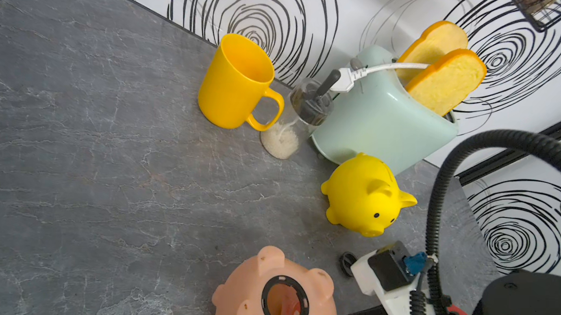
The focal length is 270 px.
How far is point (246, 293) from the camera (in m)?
0.23
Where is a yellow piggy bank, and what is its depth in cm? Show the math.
Pixel: (361, 188)
Endpoints: (333, 223), (391, 173)
Size in the image = sqrt((391 - 333)^2 + (223 - 173)^2) = 77 px
Actual size: about 11.3 cm
Depth = focal length * actual size / size in the image = 270 * 11.3 / 77 = 39.6 cm
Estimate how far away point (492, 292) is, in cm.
18.5
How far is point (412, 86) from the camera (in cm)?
41.7
